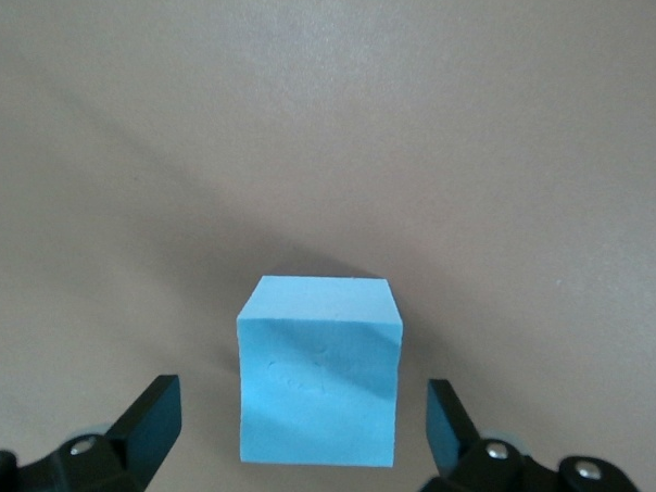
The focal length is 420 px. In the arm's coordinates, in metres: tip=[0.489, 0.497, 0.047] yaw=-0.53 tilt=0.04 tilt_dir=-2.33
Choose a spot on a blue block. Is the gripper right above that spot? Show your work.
Blue block: at (318, 339)
Spot straight below the gripper: (307, 386)
Offset right in the picture ~ 0.006 m
Offset up in the picture ~ 0.022 m
Picture right, in the arm's axes = (cos(yaw), sin(yaw)) = (cos(-0.53), sin(-0.53)) = (0.863, -0.506)
Picture up, in the arm's axes = (-sin(yaw), cos(yaw)) = (0.506, 0.863)
Move = offset right * picture right + offset up * picture up = 0.006 * (0.863, -0.506) + 0.022 * (0.506, 0.863) = (0.016, 0.016) m
Target = tip + move = (0.489, 0.497) + (0.016, 0.016) = (0.505, 0.513) m
Length of the move = sqrt(0.016**2 + 0.016**2) = 0.023 m
Lined up (within 0.02 m)? 0.023 >= 0.02, so no
